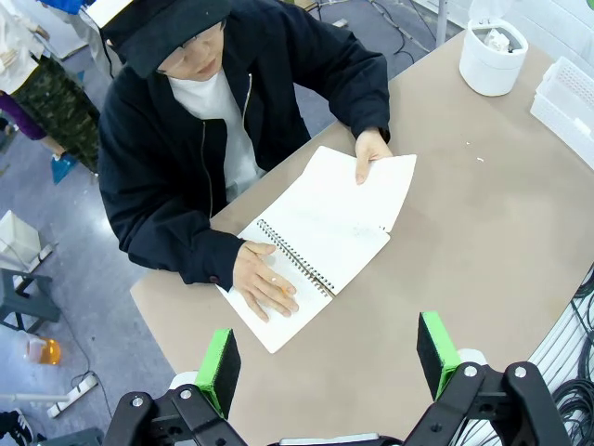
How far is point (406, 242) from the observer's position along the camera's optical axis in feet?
1.850

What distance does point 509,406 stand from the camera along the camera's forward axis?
76 mm

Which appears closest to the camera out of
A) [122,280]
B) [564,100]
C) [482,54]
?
[482,54]

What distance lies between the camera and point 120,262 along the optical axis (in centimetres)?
163.8

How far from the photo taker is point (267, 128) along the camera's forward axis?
69.5 centimetres

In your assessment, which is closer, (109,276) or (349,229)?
(349,229)

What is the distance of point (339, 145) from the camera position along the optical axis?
656 millimetres

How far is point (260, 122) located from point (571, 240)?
0.674 m

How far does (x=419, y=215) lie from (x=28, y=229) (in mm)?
2278

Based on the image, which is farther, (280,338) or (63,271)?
(63,271)

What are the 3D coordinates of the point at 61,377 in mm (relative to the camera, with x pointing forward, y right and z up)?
(1456, -1342, -861)

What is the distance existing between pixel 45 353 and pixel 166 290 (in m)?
1.515

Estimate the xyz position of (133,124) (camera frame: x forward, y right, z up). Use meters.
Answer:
(0.522, -0.284, 0.180)

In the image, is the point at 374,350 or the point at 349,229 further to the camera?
the point at 349,229

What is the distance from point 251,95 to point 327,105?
130.3 centimetres

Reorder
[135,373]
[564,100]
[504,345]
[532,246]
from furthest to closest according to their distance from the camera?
[135,373] → [564,100] → [532,246] → [504,345]

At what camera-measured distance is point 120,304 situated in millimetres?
1553

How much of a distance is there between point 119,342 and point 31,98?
130.5 cm

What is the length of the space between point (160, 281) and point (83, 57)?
10.407ft

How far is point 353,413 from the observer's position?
0.480 meters

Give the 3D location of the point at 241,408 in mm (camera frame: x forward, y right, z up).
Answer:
(512, -92, -308)

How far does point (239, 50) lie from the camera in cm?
54.6

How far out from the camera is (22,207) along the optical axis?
197.4 cm
